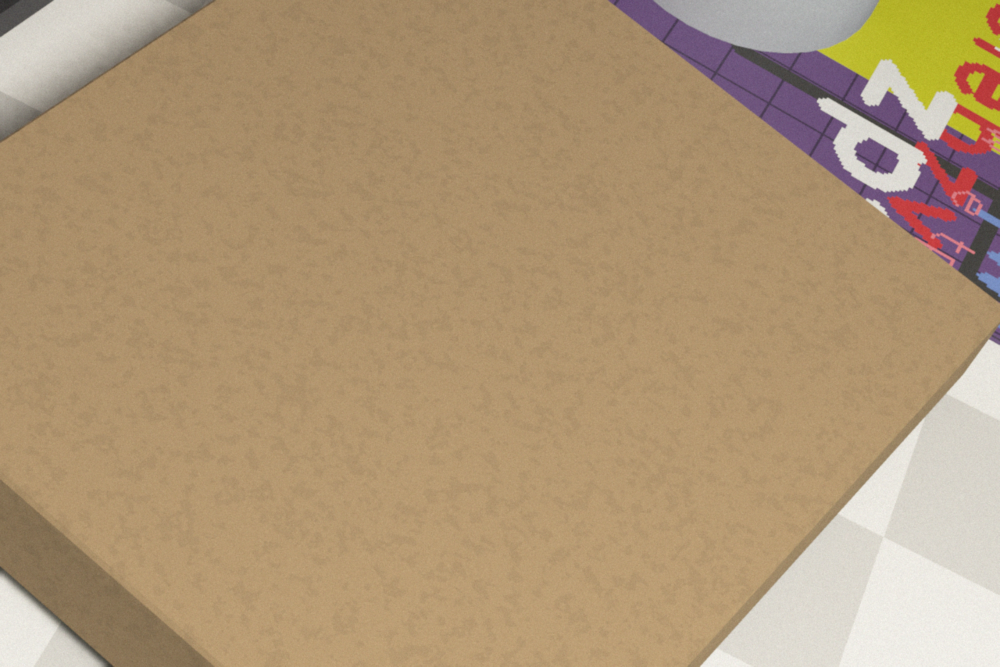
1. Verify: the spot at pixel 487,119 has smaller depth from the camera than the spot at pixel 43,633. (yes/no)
No
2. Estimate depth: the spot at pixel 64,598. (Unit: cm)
44.0
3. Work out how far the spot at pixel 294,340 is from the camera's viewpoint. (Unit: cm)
46.7
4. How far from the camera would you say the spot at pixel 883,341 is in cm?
51.0
